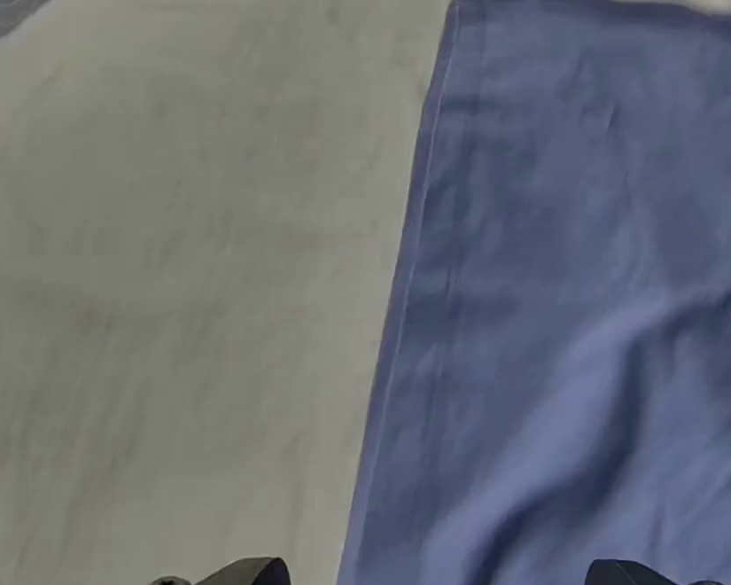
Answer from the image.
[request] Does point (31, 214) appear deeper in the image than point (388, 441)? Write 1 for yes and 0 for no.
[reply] 1
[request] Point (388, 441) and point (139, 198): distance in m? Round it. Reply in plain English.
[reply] Taking depth into account, point (388, 441) and point (139, 198) are 0.20 meters apart.
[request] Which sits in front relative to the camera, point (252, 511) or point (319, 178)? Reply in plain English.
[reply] Depth-wise, of point (252, 511) and point (319, 178), the nearer is point (252, 511).
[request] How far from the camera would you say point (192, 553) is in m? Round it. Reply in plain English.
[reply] As far as I can tell, point (192, 553) is 0.16 meters from the camera.
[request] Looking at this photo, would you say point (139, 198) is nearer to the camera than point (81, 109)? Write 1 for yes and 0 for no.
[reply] 1
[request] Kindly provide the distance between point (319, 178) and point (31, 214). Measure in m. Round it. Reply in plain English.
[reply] The 3D distance between point (319, 178) and point (31, 214) comes to 0.21 meters.
